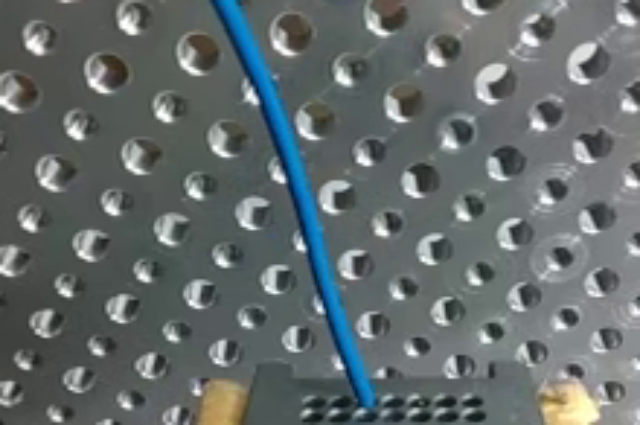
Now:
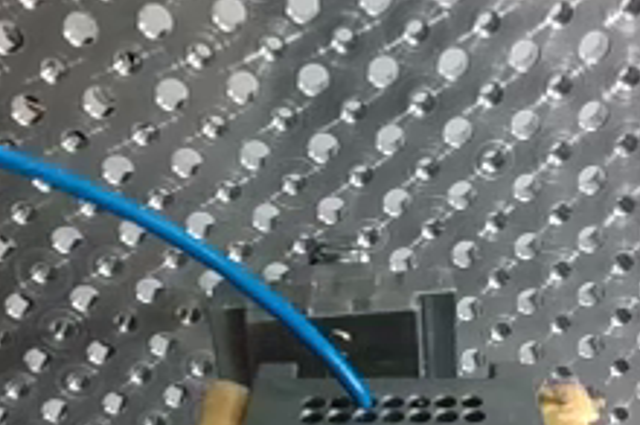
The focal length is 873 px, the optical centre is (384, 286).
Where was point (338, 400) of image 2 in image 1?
on the gripper
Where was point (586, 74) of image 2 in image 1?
out of view
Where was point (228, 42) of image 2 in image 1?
out of view
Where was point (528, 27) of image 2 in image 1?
out of view
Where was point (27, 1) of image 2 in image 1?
out of view
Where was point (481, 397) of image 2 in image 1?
on the gripper
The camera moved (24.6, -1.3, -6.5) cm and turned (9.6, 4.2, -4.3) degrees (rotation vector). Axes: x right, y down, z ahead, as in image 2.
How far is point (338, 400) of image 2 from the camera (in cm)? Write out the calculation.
Same point in image 1: it moves with the camera, so can't triangulate
Depth: about 11.9 cm
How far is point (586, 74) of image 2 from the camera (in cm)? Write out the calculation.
Same point in image 1: out of view, so can't triangulate
Depth: about 24.9 cm
